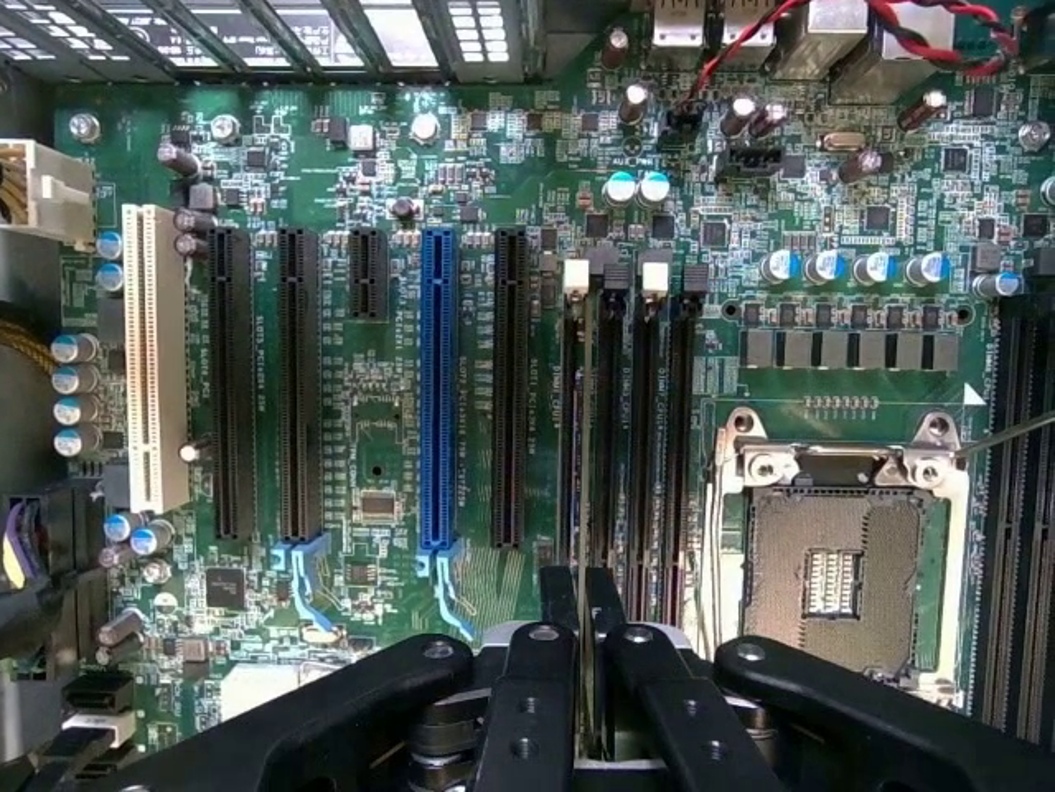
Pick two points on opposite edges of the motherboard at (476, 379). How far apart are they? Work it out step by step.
Real size ≈ 27.0 cm
Endpoints: (62, 401), (994, 353)
Apparent size = sqrt((994 - 62)^2 + (401 - 353)^2) = 933 px
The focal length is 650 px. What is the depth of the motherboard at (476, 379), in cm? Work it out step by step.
Depth = focal length * real size / apparent size = 650 * 27.0 / 933 = 18.8 cm
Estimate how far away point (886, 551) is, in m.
0.188
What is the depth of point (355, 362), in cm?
19.2
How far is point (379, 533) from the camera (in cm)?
19.6
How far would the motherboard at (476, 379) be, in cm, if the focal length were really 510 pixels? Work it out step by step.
Depth = focal length * real size / apparent size = 510 * 27.0 / 933 = 14.8 cm
